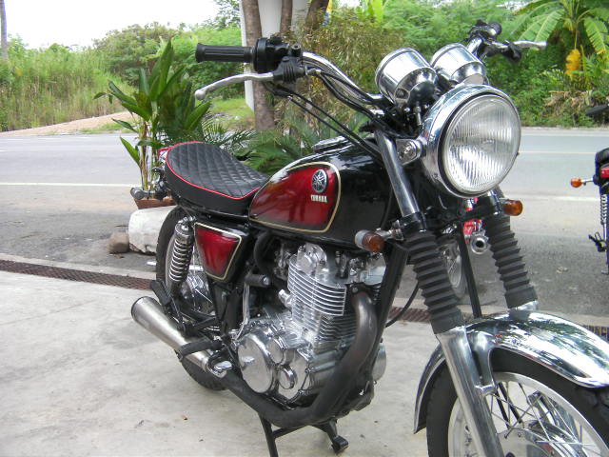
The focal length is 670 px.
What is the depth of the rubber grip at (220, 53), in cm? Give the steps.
Edges: (195, 52), (252, 53)
Actual span: about 11.5 cm
Span in the image = sqrt((252 - 195)^2 + (53 - 52)^2) = 57 px
Depth = focal length * actual span / span in the image = 670 * 11.5 / 57 = 135.2 cm
